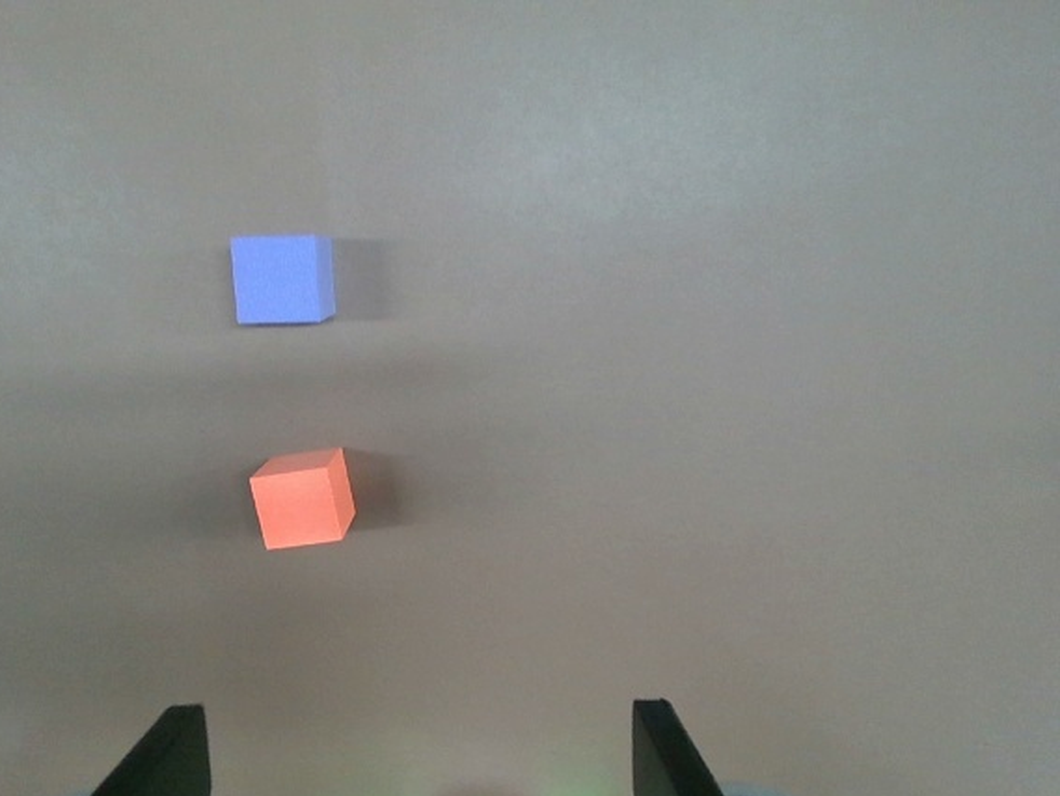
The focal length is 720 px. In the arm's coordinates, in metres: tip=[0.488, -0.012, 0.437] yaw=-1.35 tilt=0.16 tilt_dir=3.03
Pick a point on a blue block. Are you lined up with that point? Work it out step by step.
Blue block: pixel (284, 280)
Where the gripper would land: (477, 380)
Error right in the picture ≈ -0.137 m
Error up in the picture ≈ 0.084 m
Picture right, in the arm's axes = (cos(yaw), sin(yaw)) = (cos(-1.35), sin(-1.35)) = (0.219, -0.976)
Picture up, in the arm's axes = (-sin(yaw), cos(yaw)) = (0.976, 0.219)
Move = error right · picture right + error up · picture up = -0.137 · (0.219, -0.976) + 0.084 · (0.976, 0.219) = (0.052, 0.152) m
New position = tip + move = (0.488, -0.012) + (0.052, 0.152) = (0.540, 0.140) m
Length of the move = √(0.052² + 0.152²) = 0.161 m
Lined up (within 0.02 m)? 0.161 ≥ 0.02, so no
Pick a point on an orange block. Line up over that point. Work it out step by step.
Orange block: pixel (300, 489)
Where the gripper would land: (477, 380)
Error right in the picture ≈ -0.138 m
Error up in the picture ≈ -0.077 m
Picture right, in the arm's axes = (cos(yaw), sin(yaw)) = (cos(-1.35), sin(-1.35)) = (0.219, -0.976)
Picture up, in the arm's axes = (-sin(yaw), cos(yaw)) = (0.976, 0.219)
Move = error right · picture right + error up · picture up = -0.138 · (0.219, -0.976) + (-0.077) · (0.976, 0.219) = (-0.105, 0.118) m
New position = tip + move = (0.488, -0.012) + (-0.105, 0.118) = (0.383, 0.106) m
Length of the move = √((-0.105)² + 0.118²) = 0.158 m
Lined up already (within 0.02 m)? 0.158 ≥ 0.02, so no
